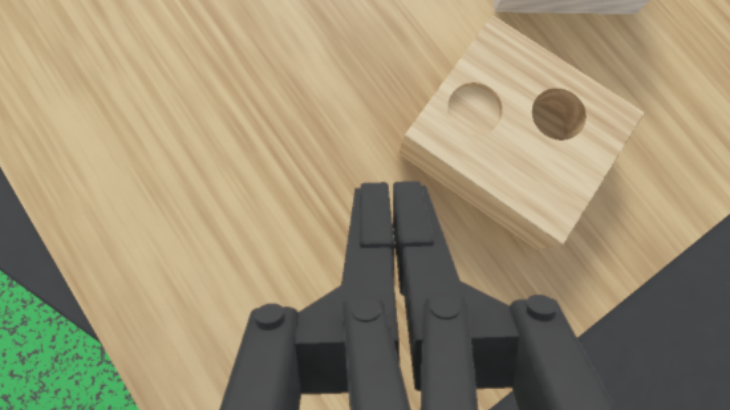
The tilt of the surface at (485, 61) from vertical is 90°.
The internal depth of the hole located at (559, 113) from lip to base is 2 centimetres.
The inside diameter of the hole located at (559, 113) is 2 centimetres.
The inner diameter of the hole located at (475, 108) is 2 centimetres.
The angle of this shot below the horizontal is 82°.
